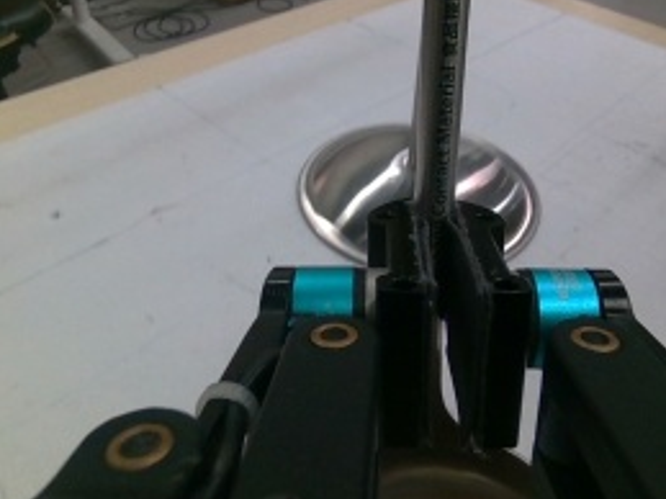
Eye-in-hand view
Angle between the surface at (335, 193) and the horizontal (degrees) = 6°
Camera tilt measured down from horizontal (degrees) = 45°
